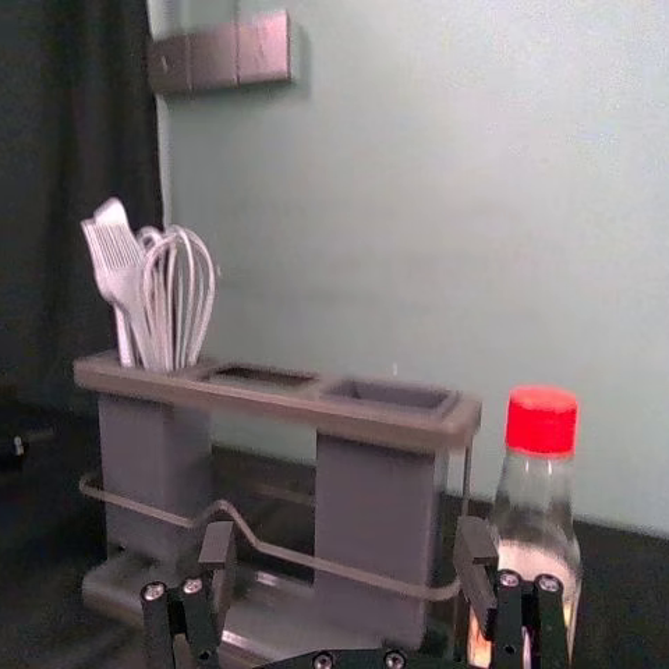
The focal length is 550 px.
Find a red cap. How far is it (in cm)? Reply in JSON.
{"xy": [541, 417], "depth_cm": 23.3}
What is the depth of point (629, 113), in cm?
66.4
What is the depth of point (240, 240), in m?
0.922
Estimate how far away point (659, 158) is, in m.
0.659
